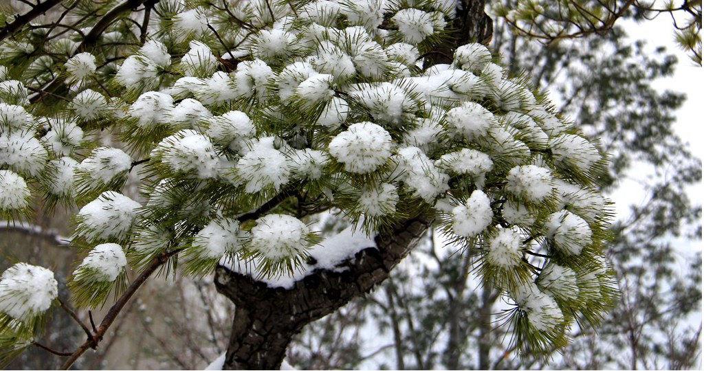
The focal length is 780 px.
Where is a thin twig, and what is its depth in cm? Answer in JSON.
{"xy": [75, 318], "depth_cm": 134.1}
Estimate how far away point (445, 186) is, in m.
1.258
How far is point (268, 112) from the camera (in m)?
1.353
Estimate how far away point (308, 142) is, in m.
1.335
